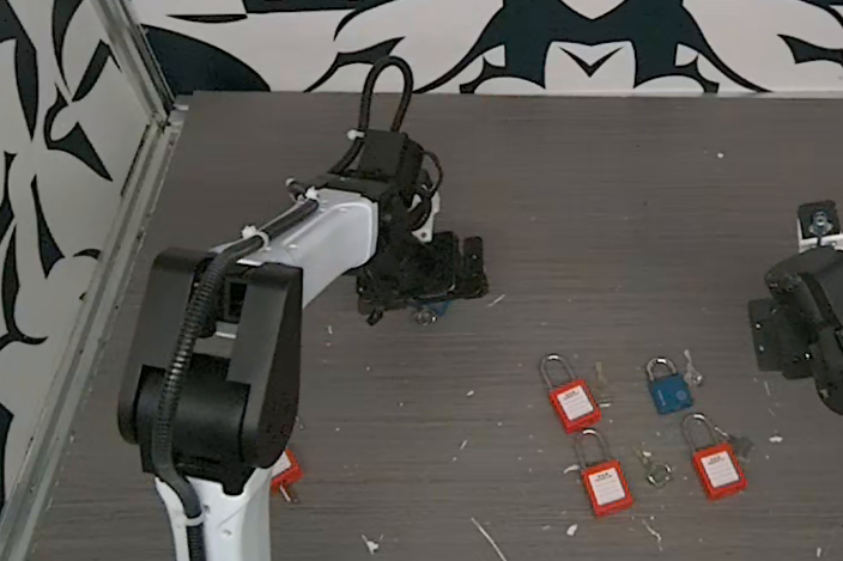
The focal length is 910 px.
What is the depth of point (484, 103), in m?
1.26
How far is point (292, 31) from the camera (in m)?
1.21
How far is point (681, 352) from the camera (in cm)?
99.4
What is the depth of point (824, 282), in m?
0.64
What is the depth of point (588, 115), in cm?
127.9
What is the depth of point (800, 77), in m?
1.28
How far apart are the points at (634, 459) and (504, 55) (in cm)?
57.8
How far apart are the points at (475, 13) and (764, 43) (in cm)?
39.1
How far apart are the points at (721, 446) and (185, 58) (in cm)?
86.2
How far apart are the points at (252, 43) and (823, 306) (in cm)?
87.0
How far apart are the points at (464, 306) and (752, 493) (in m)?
0.37
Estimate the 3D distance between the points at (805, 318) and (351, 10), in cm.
75.3
